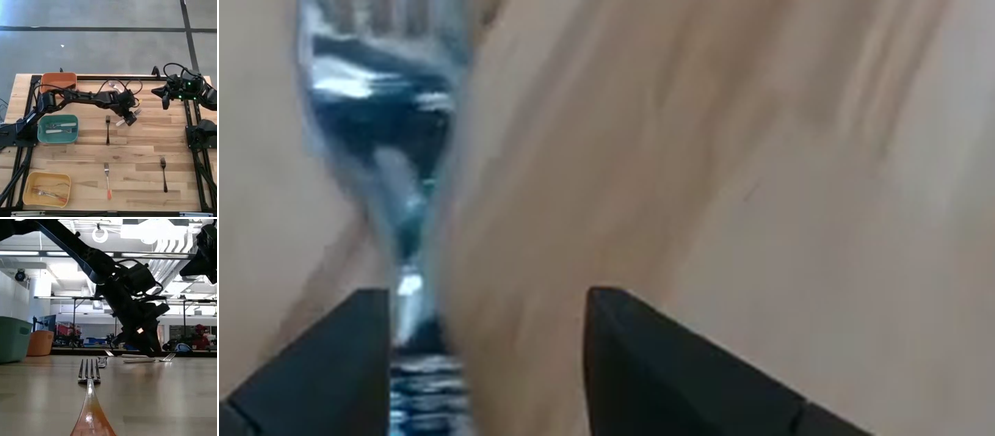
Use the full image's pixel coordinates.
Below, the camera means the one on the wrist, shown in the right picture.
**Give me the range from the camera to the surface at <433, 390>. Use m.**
Roughly 0.111 m.

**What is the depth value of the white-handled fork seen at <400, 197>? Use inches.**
Depth: 4.4 in.

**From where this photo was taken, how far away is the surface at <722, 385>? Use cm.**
About 8.3 cm.

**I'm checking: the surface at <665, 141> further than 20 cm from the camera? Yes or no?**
no

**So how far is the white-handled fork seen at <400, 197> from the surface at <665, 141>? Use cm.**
roughly 4.3 cm

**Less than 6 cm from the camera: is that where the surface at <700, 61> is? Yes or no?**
no

